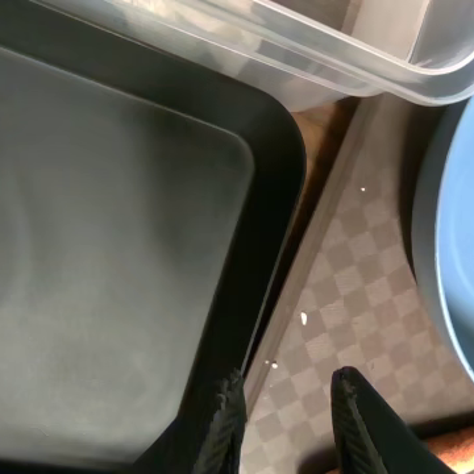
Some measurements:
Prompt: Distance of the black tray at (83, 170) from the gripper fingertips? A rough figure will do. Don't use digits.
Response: Five inches.

